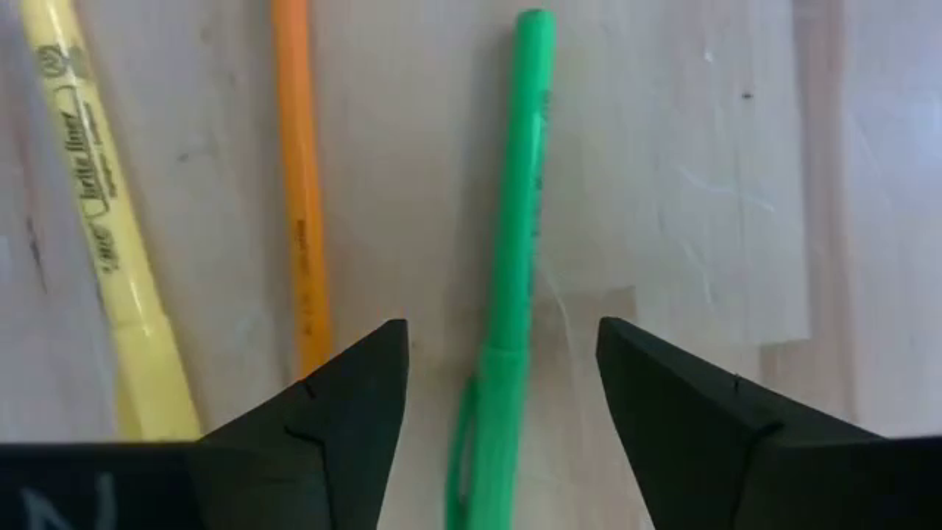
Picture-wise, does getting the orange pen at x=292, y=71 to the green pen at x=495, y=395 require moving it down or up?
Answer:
Down.
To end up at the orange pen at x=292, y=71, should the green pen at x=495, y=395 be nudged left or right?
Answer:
Left.
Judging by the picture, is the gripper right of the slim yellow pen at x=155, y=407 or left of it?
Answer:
Right.
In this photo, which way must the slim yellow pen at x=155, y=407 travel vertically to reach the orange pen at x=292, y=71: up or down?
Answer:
Up.
